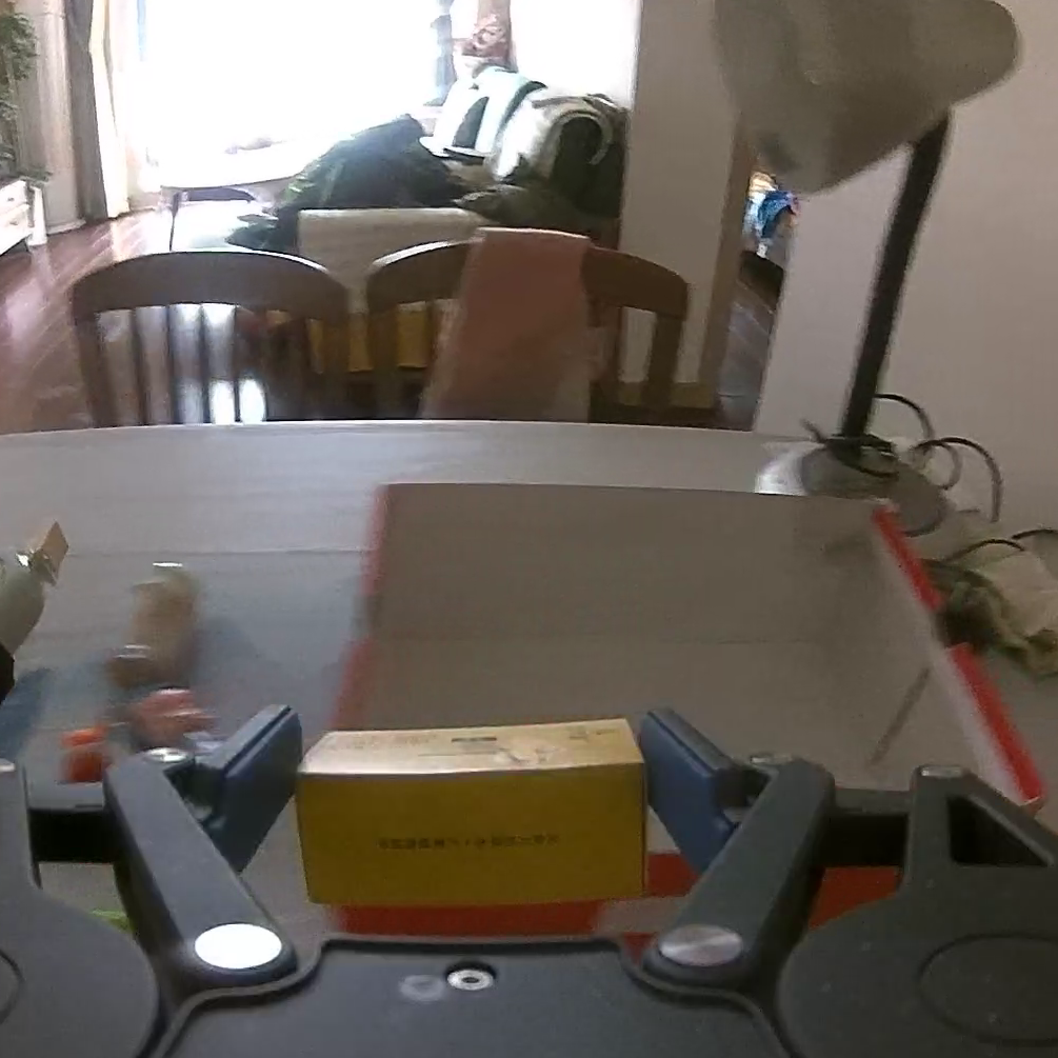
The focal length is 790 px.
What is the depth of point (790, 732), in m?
0.37
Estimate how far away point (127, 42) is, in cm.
363.1
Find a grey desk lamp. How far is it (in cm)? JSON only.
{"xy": [838, 74], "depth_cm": 26.2}
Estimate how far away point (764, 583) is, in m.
0.40
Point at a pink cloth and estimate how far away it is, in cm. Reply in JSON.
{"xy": [517, 316], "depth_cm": 98.9}
